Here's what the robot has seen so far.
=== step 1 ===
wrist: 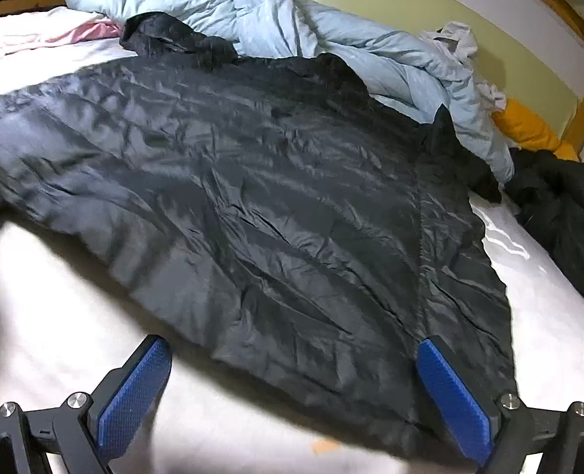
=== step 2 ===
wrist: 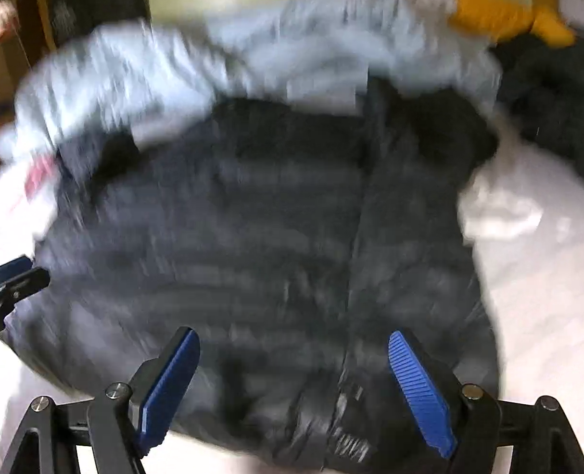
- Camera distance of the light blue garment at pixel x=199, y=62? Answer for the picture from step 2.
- 558 mm
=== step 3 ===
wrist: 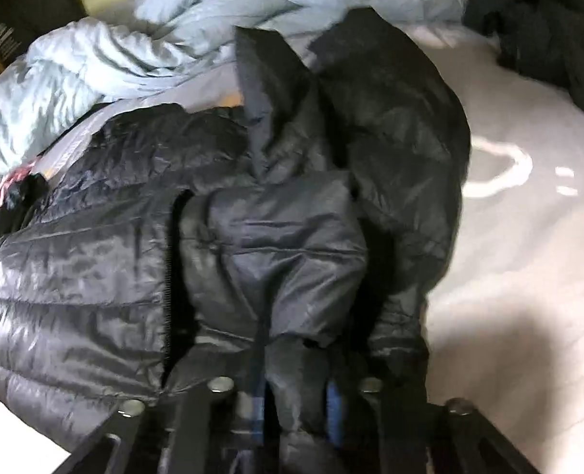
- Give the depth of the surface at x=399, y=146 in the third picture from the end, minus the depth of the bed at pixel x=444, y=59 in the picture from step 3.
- 97 mm
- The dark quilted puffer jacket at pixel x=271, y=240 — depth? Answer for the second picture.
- 238 mm
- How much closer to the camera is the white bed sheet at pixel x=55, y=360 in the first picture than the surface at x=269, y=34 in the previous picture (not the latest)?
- 501 mm
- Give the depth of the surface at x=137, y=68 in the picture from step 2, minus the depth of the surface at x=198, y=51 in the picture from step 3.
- 142 mm
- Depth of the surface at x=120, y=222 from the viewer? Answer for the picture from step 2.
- 309 mm
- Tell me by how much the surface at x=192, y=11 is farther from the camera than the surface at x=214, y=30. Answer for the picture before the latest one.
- 192 mm
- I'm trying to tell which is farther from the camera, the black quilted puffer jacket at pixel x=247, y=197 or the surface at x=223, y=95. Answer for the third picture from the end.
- the surface at x=223, y=95
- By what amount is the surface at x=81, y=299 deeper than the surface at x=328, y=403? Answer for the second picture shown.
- 76 mm
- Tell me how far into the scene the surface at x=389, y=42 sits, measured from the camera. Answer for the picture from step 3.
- 216 mm
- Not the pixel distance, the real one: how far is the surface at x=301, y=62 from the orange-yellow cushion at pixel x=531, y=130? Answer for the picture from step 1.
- 814 mm
